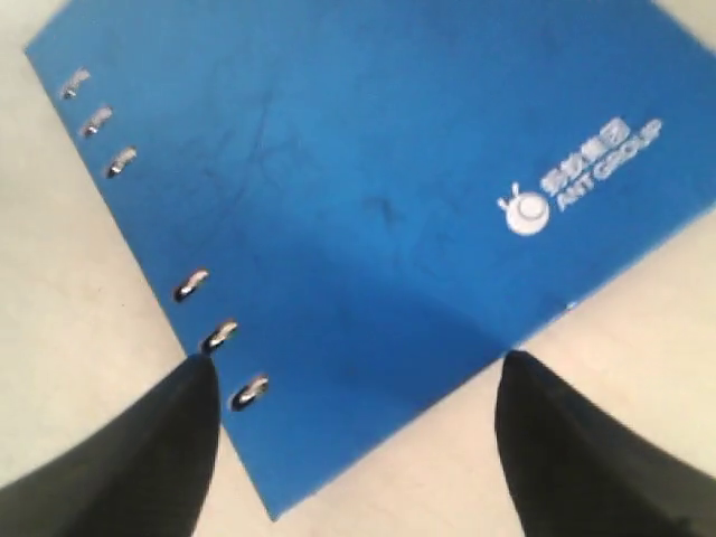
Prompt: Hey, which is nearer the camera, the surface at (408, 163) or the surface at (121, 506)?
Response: The surface at (121, 506)

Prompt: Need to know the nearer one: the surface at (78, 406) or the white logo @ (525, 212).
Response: The white logo @ (525, 212)

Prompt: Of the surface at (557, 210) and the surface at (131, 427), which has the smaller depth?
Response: The surface at (131, 427)

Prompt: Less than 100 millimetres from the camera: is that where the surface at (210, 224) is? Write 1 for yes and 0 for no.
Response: 0

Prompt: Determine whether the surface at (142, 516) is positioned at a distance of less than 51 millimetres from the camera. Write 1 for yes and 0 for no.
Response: 0

